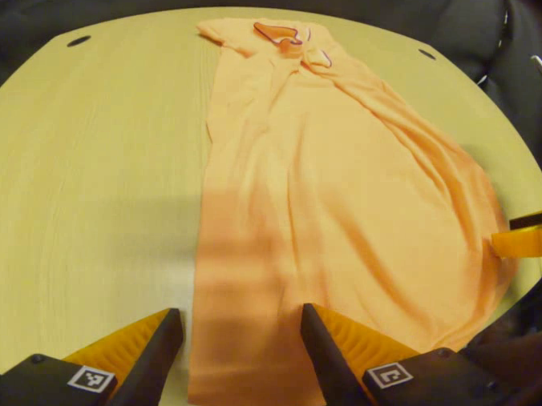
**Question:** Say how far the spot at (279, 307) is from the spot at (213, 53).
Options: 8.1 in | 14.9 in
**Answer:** 14.9 in

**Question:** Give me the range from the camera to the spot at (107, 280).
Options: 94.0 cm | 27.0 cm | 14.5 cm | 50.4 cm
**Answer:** 14.5 cm

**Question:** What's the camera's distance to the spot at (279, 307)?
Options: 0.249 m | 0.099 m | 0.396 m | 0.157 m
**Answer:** 0.157 m

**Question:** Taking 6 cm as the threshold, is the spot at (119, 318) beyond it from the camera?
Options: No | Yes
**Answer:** Yes

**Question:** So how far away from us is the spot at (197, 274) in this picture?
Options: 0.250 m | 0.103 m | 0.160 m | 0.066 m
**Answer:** 0.160 m

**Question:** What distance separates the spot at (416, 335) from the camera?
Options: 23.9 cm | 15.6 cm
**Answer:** 15.6 cm

